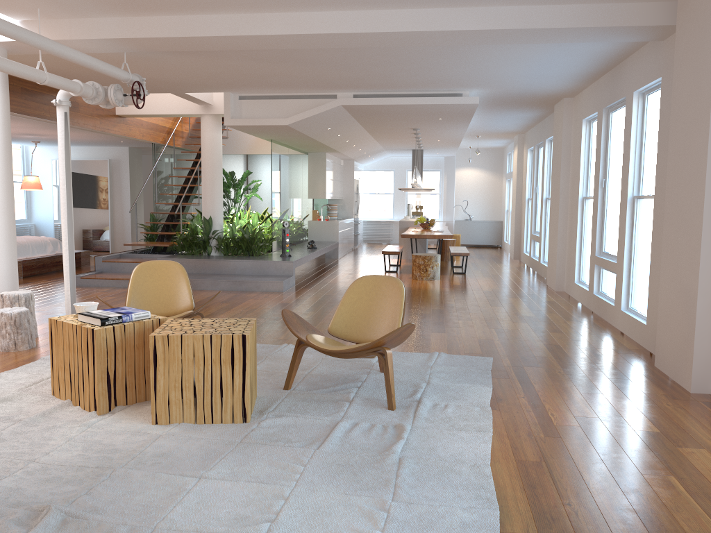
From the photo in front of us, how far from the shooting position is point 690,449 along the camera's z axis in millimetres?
3210

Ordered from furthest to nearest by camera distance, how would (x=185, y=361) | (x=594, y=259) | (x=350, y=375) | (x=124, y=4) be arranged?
(x=594, y=259) > (x=124, y=4) > (x=350, y=375) > (x=185, y=361)

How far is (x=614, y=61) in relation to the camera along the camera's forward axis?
6283 millimetres

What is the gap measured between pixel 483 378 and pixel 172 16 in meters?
3.88

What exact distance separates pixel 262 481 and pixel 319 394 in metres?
1.24

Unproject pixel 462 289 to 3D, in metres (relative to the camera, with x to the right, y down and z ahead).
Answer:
(1.55, 0.33, 8.95)

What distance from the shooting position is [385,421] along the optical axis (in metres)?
3.54

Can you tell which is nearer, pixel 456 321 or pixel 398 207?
pixel 456 321

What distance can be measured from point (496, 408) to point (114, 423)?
226 cm

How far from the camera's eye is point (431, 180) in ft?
59.2

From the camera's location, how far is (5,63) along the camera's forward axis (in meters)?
4.57

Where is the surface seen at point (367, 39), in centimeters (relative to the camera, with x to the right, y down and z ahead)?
(10, -192, 522)

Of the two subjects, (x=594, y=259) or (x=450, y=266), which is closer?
(x=594, y=259)

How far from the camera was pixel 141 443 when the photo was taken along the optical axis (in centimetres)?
320

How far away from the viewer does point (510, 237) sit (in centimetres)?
1407

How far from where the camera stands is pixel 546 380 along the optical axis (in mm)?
4416

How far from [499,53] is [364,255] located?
8369mm

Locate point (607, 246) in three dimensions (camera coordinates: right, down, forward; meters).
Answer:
(2.85, -0.22, 6.97)

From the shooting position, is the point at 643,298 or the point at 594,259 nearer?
the point at 643,298

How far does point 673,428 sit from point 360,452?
5.98ft

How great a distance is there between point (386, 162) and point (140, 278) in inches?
531

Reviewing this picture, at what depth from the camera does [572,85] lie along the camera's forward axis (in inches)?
300

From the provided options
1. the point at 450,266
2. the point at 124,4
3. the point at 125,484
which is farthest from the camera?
the point at 450,266
